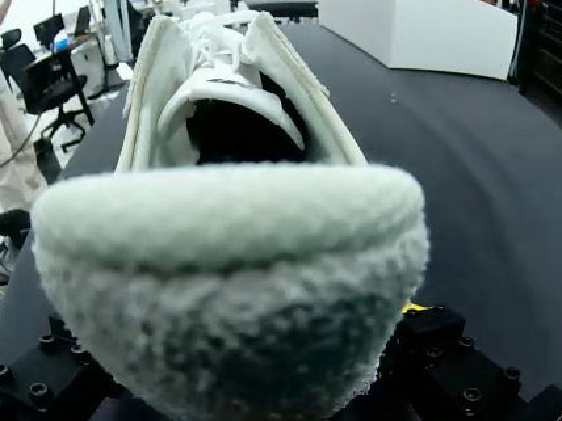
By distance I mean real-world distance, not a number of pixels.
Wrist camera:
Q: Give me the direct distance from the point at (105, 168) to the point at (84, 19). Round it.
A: 2.17 m
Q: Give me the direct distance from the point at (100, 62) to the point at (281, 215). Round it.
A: 2.62 m
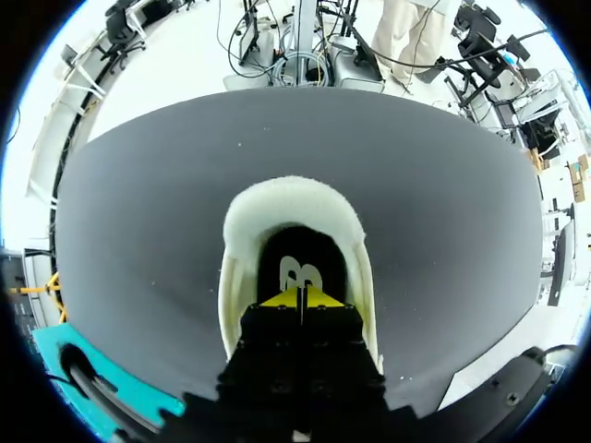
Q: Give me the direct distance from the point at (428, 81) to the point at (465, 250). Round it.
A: 1.75 m
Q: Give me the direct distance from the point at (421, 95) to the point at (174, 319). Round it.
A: 1.77 m
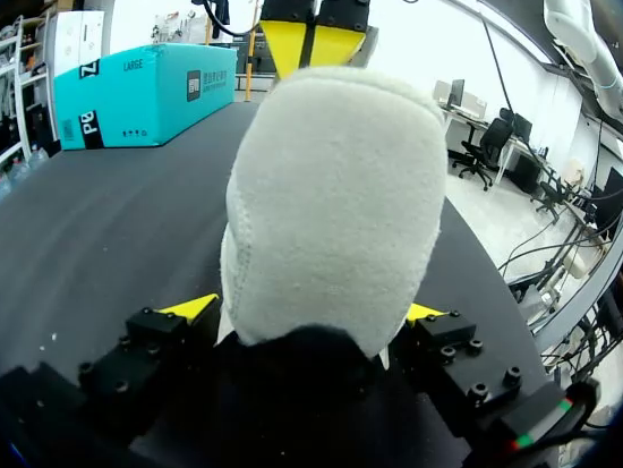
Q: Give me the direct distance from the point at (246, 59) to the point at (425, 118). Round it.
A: 2.80 m
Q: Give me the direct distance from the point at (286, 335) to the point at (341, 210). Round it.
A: 0.04 m
